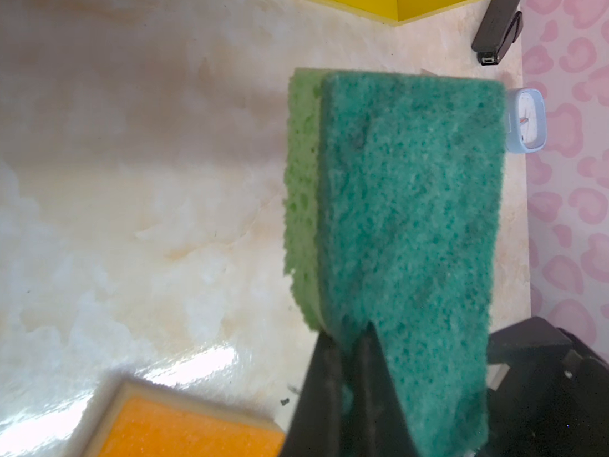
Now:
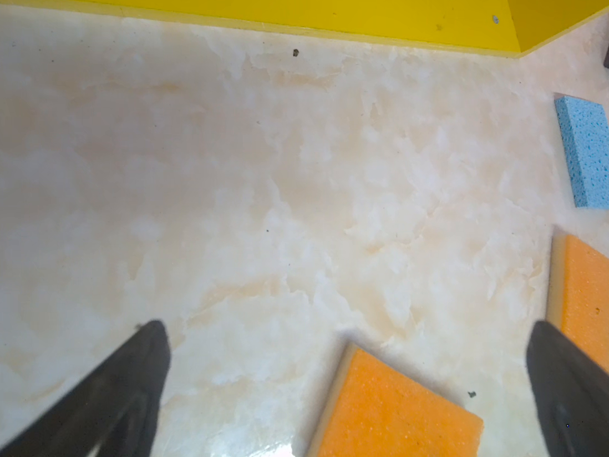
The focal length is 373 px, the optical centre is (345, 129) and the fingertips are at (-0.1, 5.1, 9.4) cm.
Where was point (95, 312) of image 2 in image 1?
out of view
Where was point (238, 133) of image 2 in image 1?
out of view
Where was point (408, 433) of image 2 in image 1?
out of view
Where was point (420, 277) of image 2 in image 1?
[240, 282]
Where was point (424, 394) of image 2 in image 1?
[220, 430]
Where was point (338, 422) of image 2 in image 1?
out of view
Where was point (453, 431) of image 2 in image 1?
out of view
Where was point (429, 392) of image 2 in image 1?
[228, 424]
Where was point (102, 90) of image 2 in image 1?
out of view
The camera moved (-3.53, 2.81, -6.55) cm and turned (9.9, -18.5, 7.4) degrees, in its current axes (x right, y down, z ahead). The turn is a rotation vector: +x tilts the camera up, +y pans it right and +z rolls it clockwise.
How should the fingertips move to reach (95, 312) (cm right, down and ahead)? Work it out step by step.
In image 1: out of view, so can't triangulate
Depth ~ 20.1 cm
Right of the camera ~ -13.5 cm
Down from the camera ~ 9.2 cm
From the fingertips = (right, down, depth) - fingertips = (-13.5, 9.2, 20.1) - (-0.1, 5.1, 9.4) = (-13.4, 4.1, 10.7) cm
If I closed now, would that point be between the fingertips? no
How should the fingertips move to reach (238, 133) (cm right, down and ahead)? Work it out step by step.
In image 1: out of view, so can't triangulate
Depth ~ 26.1 cm
Right of the camera = (x - centre x) * depth / focal length = (238 - 345) * 26.1 / 373 = -7.5 cm
Down from the camera = (y - centre y) * depth / focal length = (133 - 129) * 26.1 / 373 = 0.3 cm
From the fingertips = (right, down, depth) - fingertips = (-7.5, 0.3, 26.1) - (-0.1, 5.1, 9.4) = (-7.4, -4.8, 16.7) cm
If I closed now, would that point be between the fingertips? no
